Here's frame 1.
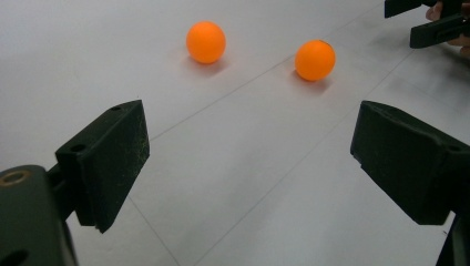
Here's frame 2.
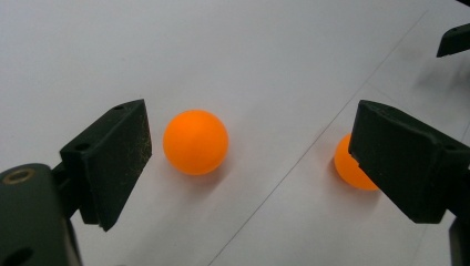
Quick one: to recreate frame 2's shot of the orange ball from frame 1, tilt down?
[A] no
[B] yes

[A] no

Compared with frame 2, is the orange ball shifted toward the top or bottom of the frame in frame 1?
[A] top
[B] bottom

[A] top

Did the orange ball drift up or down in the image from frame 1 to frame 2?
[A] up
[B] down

[B] down

